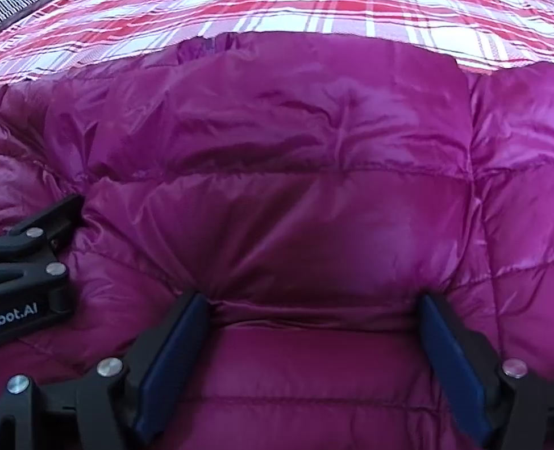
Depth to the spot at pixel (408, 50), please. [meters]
0.118m

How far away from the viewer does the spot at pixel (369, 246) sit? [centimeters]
10.4cm

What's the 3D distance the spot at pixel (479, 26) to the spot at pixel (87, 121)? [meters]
0.373m

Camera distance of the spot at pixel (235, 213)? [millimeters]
112mm

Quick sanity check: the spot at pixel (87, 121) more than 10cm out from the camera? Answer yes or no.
yes

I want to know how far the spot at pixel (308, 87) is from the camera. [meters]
0.113m

